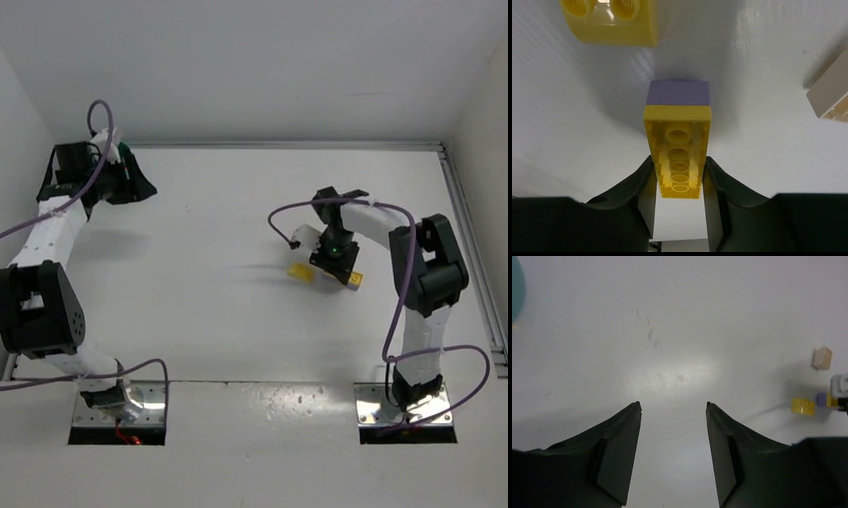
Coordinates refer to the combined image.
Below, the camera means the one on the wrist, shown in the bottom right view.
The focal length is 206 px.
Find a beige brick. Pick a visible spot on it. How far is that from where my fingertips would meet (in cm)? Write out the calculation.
Where the fingertips would meet: at (672, 407), depth ~ 14.9 cm
Beige brick: at (822, 357), depth ~ 47.3 cm
Ahead = object depth - fingertip depth = 47.3 - 14.9 = 32.4 cm
Right of the fingertips ~ 33.3 cm
Down from the fingertips ~ -7.6 cm
Total distance = sqrt(ahead**2 + right**2 + down**2) = sqrt(32.4**2 + 33.3**2 + (-7.6)**2) = 47.1 cm
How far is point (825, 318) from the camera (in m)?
0.518
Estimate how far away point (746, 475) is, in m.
0.061
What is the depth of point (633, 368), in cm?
31.8
